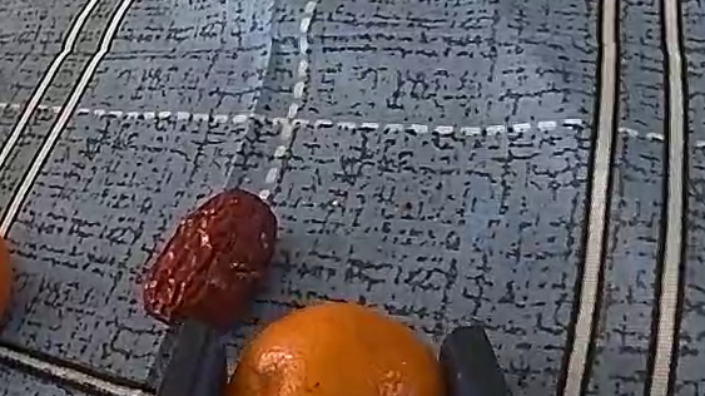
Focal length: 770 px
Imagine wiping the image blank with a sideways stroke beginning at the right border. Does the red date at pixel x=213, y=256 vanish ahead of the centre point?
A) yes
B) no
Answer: B
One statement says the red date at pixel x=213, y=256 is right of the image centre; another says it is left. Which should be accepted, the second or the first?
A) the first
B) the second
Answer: B
